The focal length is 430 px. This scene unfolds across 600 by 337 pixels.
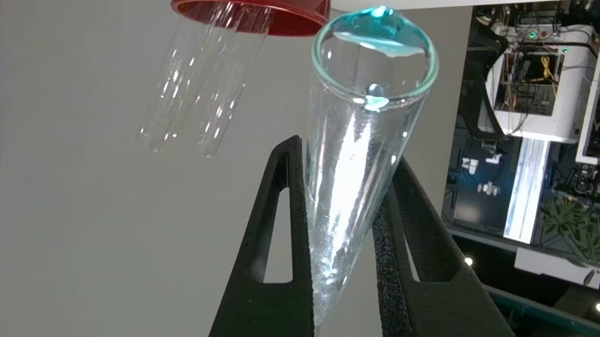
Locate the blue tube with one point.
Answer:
(363, 149)

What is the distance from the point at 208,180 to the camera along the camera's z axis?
467mm

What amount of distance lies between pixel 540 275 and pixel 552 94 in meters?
1.242

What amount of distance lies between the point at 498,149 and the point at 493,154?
54 millimetres

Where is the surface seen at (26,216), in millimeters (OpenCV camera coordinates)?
(-221, 39, 342)

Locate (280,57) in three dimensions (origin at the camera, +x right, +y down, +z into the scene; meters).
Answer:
(-0.024, -0.135, 0.515)

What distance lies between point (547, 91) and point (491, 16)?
547 mm

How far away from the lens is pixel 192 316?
0.481 metres

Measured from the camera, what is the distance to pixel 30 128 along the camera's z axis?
334mm

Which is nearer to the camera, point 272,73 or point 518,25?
point 272,73

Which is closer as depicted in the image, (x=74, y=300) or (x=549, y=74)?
(x=74, y=300)

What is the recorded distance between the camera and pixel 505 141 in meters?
2.790

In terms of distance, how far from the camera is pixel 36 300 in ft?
1.171

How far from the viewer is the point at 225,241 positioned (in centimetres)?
49.8

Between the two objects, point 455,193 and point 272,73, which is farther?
point 455,193

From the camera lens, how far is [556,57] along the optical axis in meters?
2.423

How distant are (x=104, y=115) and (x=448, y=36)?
68.4 centimetres

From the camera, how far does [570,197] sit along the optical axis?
8.781ft
